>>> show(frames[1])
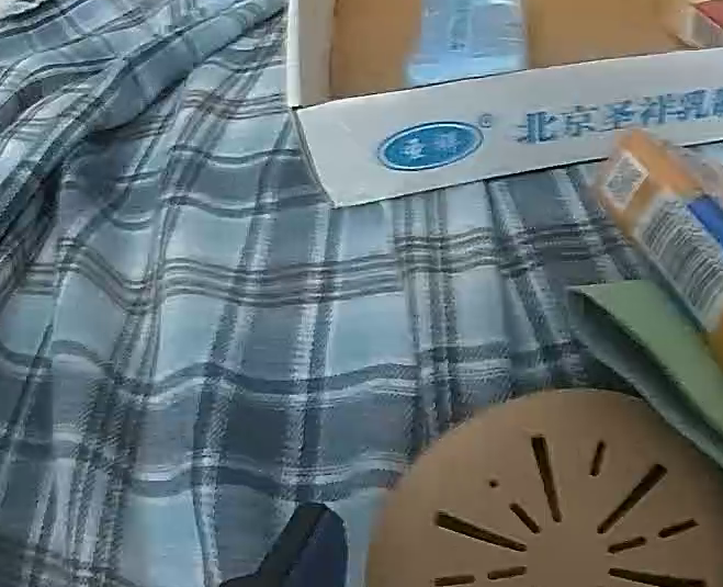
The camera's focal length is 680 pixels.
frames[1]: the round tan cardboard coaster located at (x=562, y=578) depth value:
11 cm
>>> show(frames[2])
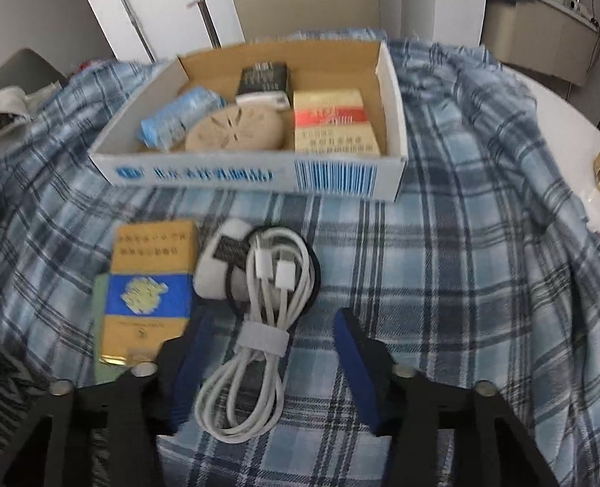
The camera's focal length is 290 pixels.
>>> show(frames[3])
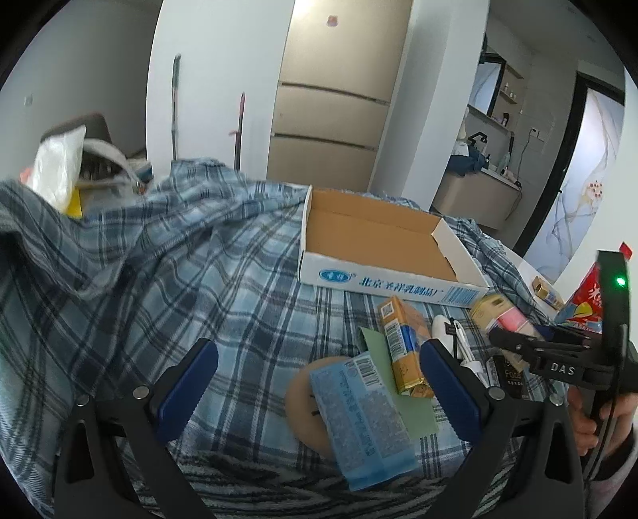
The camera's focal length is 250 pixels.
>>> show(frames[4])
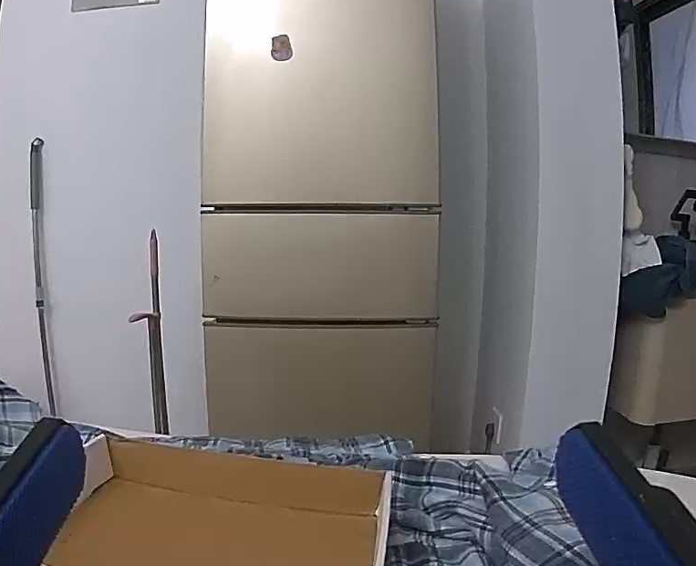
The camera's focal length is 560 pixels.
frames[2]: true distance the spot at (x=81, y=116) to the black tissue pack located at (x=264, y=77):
26 cm
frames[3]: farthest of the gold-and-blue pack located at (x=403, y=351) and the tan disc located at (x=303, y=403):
the gold-and-blue pack
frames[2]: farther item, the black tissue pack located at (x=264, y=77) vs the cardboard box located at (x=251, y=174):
the black tissue pack
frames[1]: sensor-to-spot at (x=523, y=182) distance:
21 cm
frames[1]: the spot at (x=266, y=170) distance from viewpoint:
25 cm
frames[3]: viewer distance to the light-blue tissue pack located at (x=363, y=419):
11 cm
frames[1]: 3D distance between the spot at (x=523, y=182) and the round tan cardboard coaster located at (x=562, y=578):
13 cm
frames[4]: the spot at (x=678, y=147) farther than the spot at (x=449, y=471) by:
126 cm
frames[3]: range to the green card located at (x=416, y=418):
16 cm
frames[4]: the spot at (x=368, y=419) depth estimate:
126 cm
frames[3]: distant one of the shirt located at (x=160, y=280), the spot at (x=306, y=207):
the spot at (x=306, y=207)
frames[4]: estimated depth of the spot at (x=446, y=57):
167 cm
